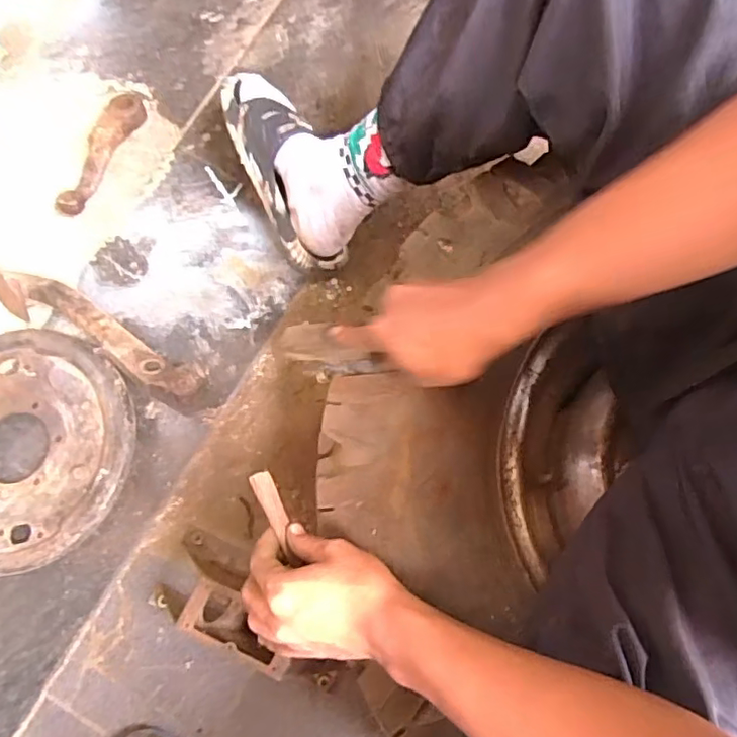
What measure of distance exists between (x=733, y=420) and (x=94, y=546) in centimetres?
68.8

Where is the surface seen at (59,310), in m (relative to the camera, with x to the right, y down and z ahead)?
(-0.386, -0.063, 0.816)

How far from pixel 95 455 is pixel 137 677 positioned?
26.3 centimetres

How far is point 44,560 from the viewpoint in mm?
679

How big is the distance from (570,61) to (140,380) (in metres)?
0.563

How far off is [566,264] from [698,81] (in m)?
0.160

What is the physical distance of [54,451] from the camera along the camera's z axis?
2.427ft

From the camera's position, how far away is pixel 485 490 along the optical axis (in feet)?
1.652

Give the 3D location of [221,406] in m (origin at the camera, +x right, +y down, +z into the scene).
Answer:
(-0.179, 0.056, 0.761)

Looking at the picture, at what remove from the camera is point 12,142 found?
3.082ft

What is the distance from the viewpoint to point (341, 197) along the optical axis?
27.90 inches

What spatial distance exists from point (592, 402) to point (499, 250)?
0.577 ft

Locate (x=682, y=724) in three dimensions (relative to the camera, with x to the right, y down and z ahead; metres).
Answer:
(0.164, 0.185, 0.257)

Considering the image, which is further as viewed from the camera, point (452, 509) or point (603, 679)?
point (452, 509)

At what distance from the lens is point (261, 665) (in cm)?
52.0

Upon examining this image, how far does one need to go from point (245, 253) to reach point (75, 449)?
0.328 m

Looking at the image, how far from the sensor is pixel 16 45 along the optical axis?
99.2cm

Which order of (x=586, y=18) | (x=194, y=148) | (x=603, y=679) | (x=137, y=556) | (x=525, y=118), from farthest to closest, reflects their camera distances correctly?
(x=194, y=148), (x=137, y=556), (x=525, y=118), (x=586, y=18), (x=603, y=679)

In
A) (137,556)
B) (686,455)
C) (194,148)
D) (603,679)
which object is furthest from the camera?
(194,148)

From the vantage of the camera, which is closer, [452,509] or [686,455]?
[686,455]

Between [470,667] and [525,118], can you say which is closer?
[470,667]

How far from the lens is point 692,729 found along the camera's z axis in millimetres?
253

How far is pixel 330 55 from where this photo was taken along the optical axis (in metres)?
0.934
